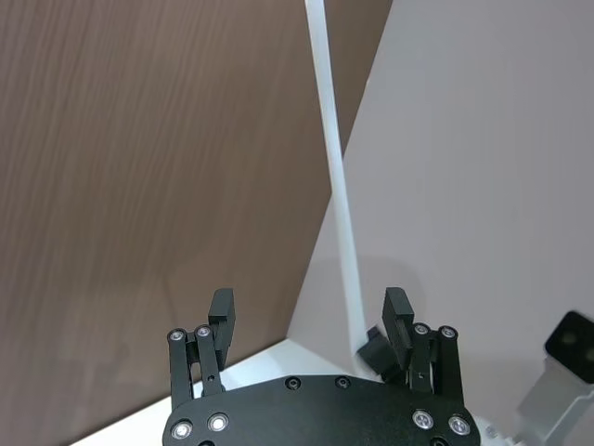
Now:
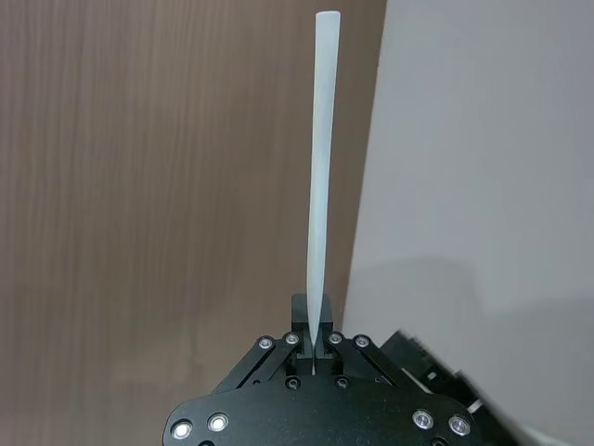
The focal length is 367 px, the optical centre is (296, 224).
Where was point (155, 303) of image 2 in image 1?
[160, 229]
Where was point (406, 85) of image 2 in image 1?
[424, 58]
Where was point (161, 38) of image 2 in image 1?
out of view
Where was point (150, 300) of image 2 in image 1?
[156, 226]
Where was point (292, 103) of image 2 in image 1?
[311, 59]
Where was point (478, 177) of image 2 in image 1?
[480, 155]
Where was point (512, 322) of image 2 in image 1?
[492, 296]
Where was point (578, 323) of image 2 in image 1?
[552, 301]
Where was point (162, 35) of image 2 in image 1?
out of view
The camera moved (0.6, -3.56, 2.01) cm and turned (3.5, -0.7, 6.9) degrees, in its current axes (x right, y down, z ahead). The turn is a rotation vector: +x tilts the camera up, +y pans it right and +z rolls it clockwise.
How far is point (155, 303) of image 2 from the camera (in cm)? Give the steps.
Match in image 1: (160, 229)
Lens distortion: small
Corrected for the turn = (160, 229) rotated by (-3.5, 0.7, -6.9) degrees = (167, 267)
Shift in y = 267 - 303 = -36 px
Pixels from centre = 267 - 224 = 43 px
Depth = (focal length · move down - pixels from centre · move ahead) / shift = (367 · (-3.56) - 43 · 2.01) / (-36) = (-1306.52 - 86.43) / (-36) = -1392.95 / (-36) = 38.7 cm
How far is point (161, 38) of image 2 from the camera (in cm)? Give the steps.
Match in image 1: out of view, so can't triangulate
Estimated depth ≈ 33.2 cm
